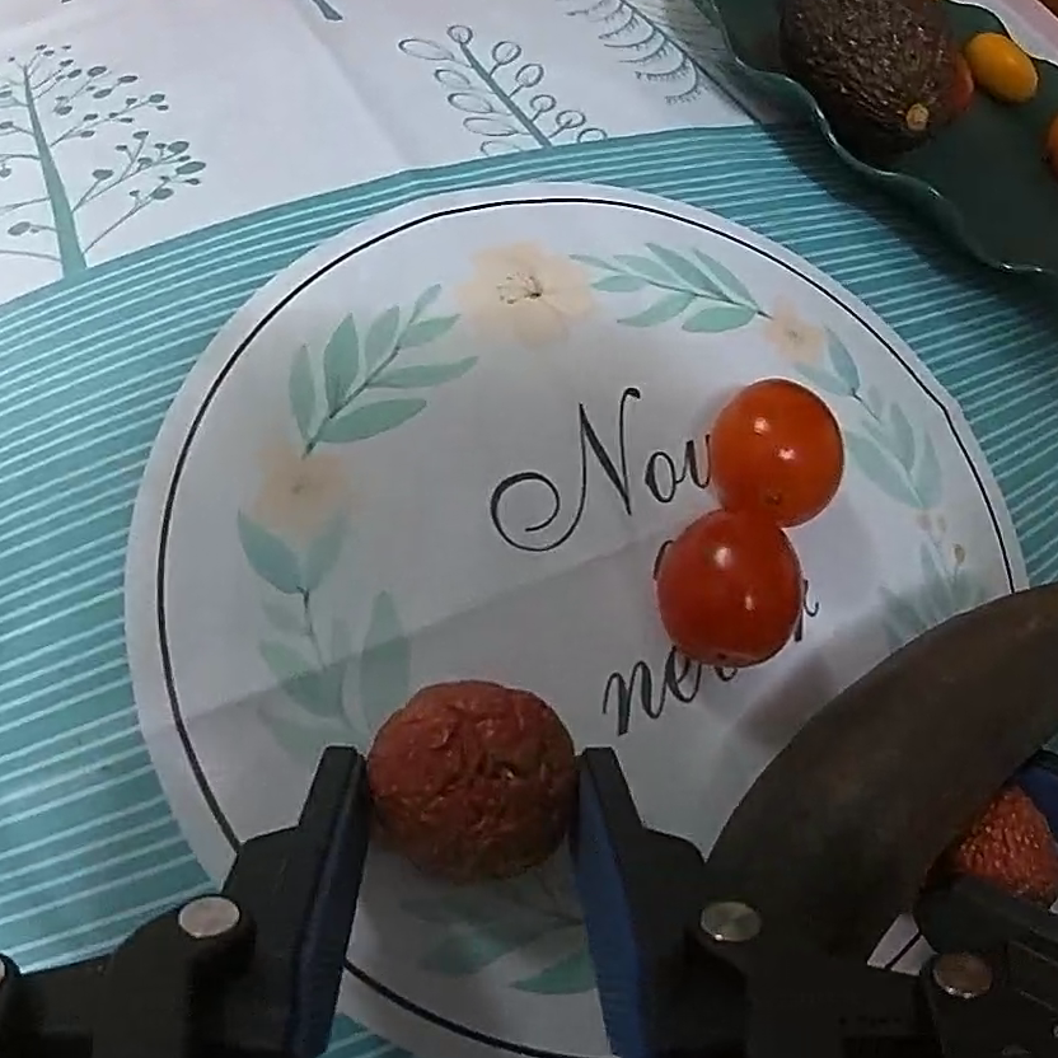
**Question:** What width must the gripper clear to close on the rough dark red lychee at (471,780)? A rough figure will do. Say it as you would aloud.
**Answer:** three centimetres

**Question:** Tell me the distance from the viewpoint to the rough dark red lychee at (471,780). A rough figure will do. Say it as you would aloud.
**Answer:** eleven centimetres

